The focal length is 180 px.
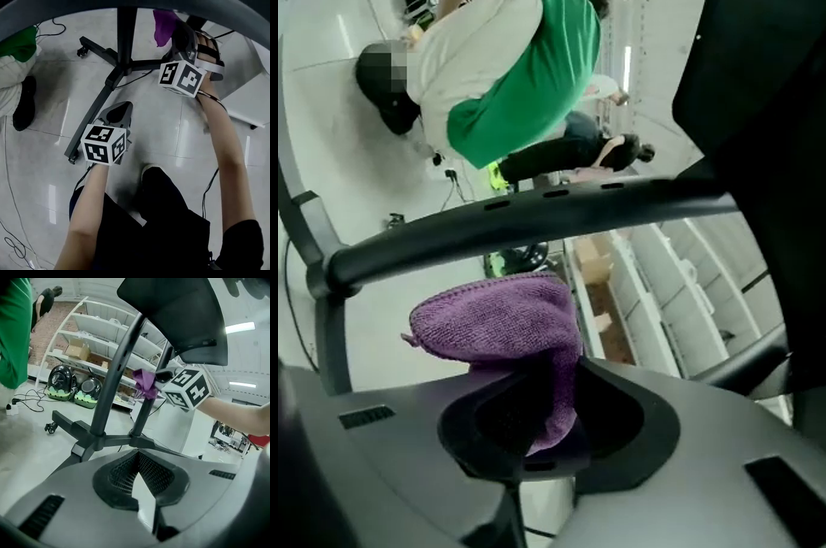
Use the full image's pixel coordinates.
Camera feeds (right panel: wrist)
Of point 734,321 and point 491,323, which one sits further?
point 734,321

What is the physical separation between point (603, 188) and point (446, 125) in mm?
489

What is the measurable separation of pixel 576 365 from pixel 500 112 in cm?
55.7

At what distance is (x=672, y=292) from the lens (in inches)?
55.79

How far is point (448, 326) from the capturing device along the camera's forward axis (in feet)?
0.28

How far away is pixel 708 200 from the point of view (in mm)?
145

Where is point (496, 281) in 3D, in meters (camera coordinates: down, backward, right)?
(0.004, -0.102, -0.032)

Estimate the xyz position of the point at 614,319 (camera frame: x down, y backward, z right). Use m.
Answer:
(0.463, -1.734, 0.621)

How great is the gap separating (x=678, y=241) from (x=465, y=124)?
83.55 inches

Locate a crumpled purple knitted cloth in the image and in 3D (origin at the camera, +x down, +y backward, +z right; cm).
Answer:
(496, 316), at (2.3, -9.3, -2.9)

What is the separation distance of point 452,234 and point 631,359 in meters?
1.80

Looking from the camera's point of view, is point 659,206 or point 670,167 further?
point 670,167

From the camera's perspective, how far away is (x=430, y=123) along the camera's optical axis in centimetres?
35.2

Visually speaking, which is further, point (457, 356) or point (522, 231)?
point (522, 231)

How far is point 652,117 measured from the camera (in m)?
2.51

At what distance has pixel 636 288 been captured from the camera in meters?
1.25

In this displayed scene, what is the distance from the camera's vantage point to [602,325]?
4.236ft

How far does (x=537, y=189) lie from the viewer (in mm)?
146

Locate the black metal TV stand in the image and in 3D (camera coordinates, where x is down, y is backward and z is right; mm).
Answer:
(547, 215), at (-47, -141, -4)
